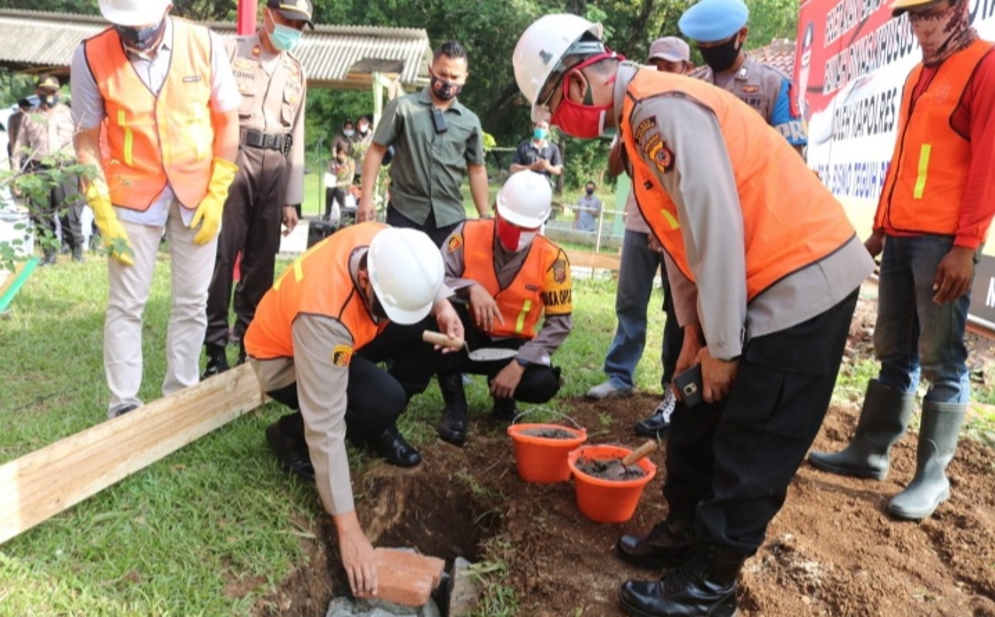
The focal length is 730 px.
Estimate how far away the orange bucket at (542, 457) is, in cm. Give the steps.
Edge pixels: (508, 434), (587, 434)
Actual size ≈ 34.7 cm
Size in pixels = 587 - 508 = 79 px
Depth = focal length × actual size / size in pixels = 730 × 34.7 / 79 = 320.6 cm
